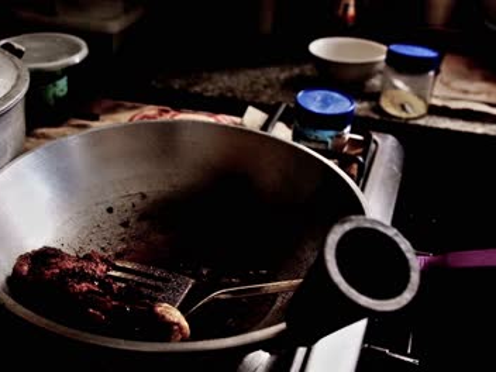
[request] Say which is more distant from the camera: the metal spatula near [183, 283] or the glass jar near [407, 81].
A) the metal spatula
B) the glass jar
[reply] B
